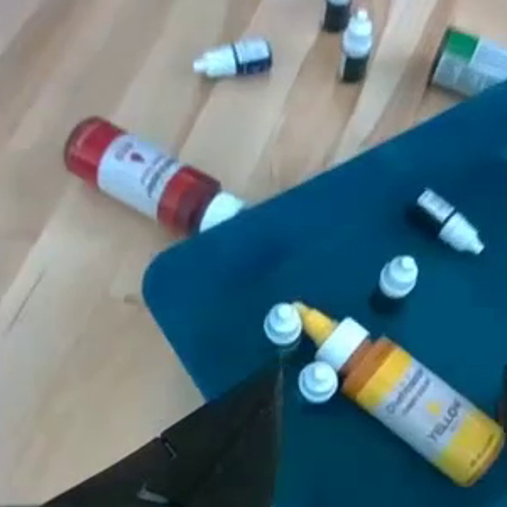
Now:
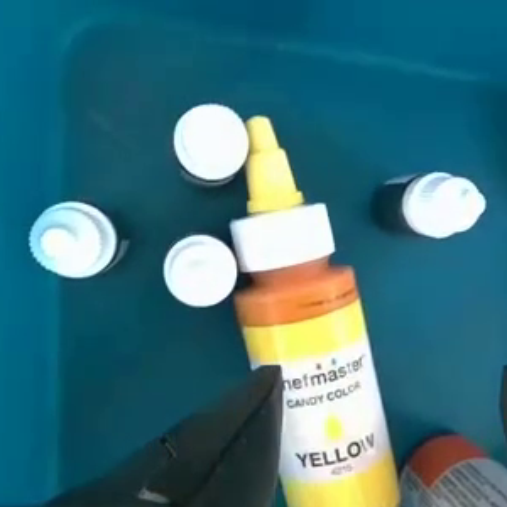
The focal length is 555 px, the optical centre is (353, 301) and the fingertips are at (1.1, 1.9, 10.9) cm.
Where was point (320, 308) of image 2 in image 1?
[380, 359]
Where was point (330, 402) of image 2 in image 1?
[420, 398]
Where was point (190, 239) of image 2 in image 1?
[304, 369]
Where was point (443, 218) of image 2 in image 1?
[403, 281]
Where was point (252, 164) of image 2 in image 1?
[305, 324]
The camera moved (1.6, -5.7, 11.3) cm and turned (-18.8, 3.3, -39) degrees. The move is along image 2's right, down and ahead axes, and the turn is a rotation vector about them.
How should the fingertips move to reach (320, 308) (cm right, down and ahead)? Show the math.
In image 1: (380, 359)
Lens distortion: small
Corrected for the turn = (380, 359) rotated by (18.8, -3.3, 39) degrees = (368, 182)
Parallax in y = 182 - 308 = -126 px
Pixels from centre = 182 - 301 = -119 px
Depth = (focal length * move down - pixels from centre * move ahead) / parallax = (555 * (-5.7) - (-119) * 11.3) / (-126) = (-3163.5 - (-1344.7)) / (-126) = -1818.8 / (-126) = 14.4 cm
Right of the camera = (x - centre x) * depth / focal length = (320 - 353) * 14.4 / 555 = -0.9 cm
Down from the camera = (y - centre y) * depth / focal length = (308 - 301) * 14.4 / 555 = 0.2 cm
Offset = (right, down, depth) - fingertips = (-0.9, 0.2, 14.4) - (1.1, 1.9, 10.9) = (-2.0, -1.7, 3.5) cm
Between the fingers? no
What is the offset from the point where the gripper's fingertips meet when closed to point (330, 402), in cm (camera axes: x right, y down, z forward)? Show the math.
In image 1: (420, 398)
Lens distortion: small
Corrected for the turn = (420, 398) rotated by (18.8, -3.3, 39) degrees = (374, 238)
Parallax in y = 238 - 402 = -164 px
Pixels from centre = 238 - 301 = -63 px
Depth = (focal length * move down - pixels from centre * move ahead) / parallax = (555 * (-5.7) - (-63) * 11.3) / (-164) = (-3163.5 - (-711.9)) / (-164) = -2451.6 / (-164) = 14.9 cm
Right of the camera = (x - centre x) * depth / focal length = (330 - 353) * 14.9 / 555 = -0.6 cm
Down from the camera = (y - centre y) * depth / focal length = (402 - 301) * 14.9 / 555 = 2.7 cm
Offset = (right, down, depth) - fingertips = (-0.6, 2.7, 14.9) - (1.1, 1.9, 10.9) = (-1.7, 0.8, 4.0) cm
Between the fingers? no
